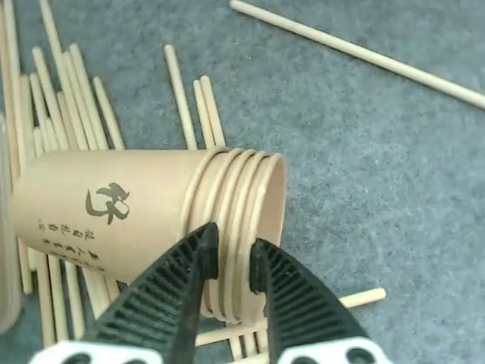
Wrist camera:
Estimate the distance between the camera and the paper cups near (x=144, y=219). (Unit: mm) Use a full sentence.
The range from the camera to the paper cups near (x=144, y=219) is 155mm.
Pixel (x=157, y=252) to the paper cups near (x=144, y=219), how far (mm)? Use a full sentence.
The segment joining pixel (x=157, y=252) and the paper cups near (x=144, y=219) has a length of 16mm.
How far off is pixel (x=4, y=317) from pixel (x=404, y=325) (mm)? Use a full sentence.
In the real scene, pixel (x=404, y=325) and pixel (x=4, y=317) are separated by 251mm, point to point.
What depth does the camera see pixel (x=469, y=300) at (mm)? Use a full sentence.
In this image, the depth of pixel (x=469, y=300) is roughly 207mm.
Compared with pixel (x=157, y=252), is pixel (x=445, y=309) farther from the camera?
yes
